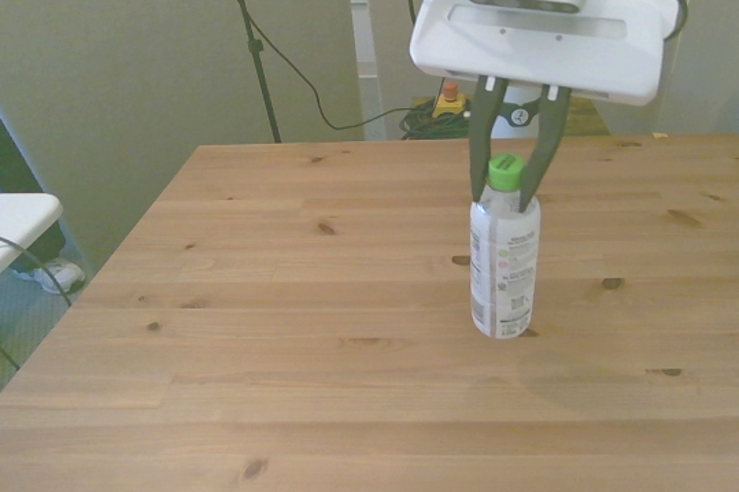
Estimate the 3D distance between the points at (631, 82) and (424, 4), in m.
0.177
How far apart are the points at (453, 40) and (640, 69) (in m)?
0.147
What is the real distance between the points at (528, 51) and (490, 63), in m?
0.031
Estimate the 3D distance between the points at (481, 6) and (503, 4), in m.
0.018
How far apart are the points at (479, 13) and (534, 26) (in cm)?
4.8
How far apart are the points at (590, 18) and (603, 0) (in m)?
0.016
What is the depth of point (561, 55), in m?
0.403
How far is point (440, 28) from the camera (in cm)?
43.8
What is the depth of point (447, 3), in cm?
44.0
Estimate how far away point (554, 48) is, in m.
0.406
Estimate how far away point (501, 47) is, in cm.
41.9
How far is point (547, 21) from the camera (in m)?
0.413
